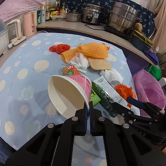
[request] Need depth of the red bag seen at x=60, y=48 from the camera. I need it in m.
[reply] 0.304 metres
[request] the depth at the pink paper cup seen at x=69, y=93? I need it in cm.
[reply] 14.6 centimetres
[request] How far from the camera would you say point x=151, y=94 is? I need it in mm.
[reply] 362 millimetres
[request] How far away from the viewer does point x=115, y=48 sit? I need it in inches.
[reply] 18.6 inches
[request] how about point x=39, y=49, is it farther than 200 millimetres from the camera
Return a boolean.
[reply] true
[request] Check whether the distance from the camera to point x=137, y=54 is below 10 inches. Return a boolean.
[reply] false
